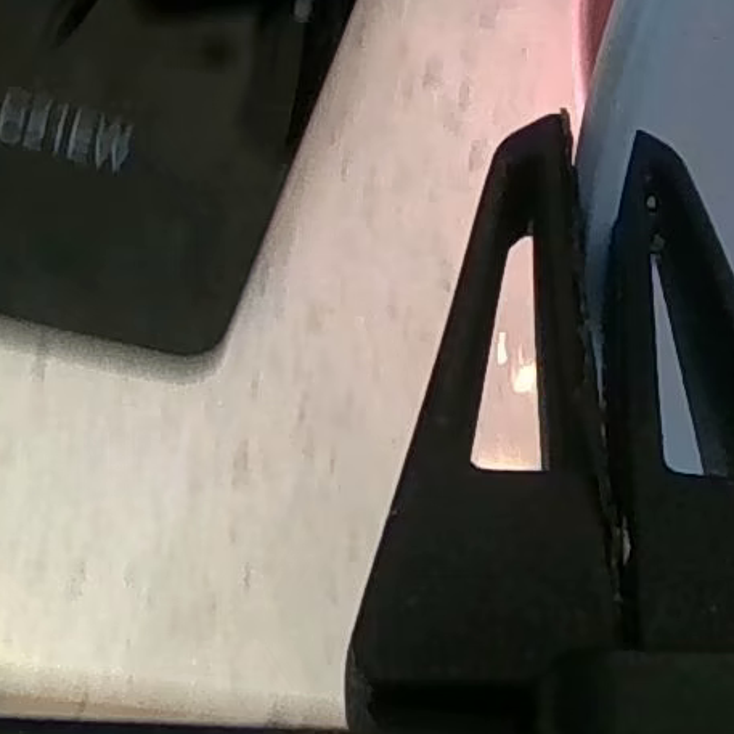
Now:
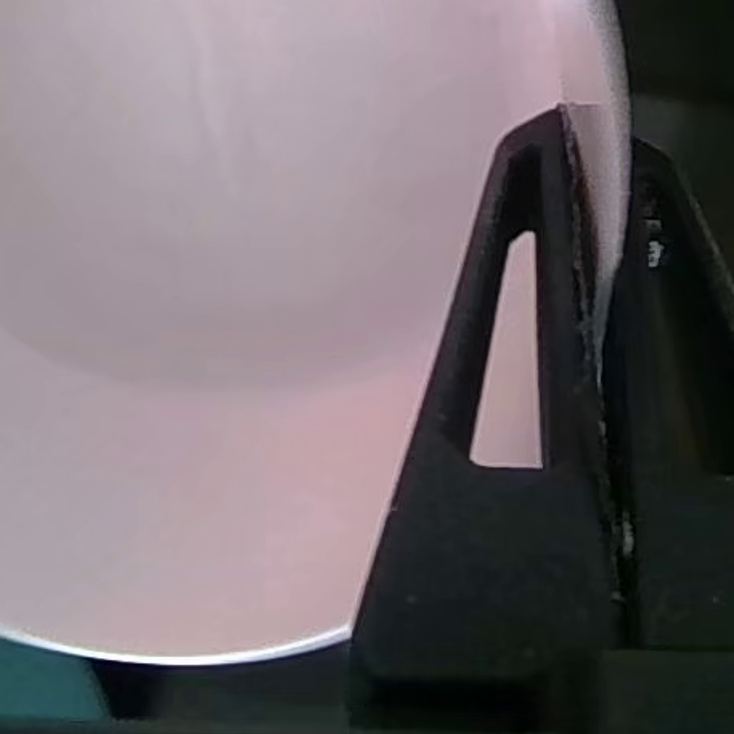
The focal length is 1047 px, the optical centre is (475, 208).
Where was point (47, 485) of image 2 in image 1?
out of view
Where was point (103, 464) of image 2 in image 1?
out of view
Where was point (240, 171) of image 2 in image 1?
out of view
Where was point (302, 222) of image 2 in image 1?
out of view
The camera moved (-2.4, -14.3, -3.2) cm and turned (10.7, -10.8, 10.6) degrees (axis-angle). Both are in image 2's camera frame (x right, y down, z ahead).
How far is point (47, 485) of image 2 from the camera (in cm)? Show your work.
Same point in image 1: out of view, so can't triangulate
Depth by eye ≈ 17.3 cm
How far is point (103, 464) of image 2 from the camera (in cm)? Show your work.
Same point in image 1: out of view, so can't triangulate
Depth by eye ≈ 17.7 cm
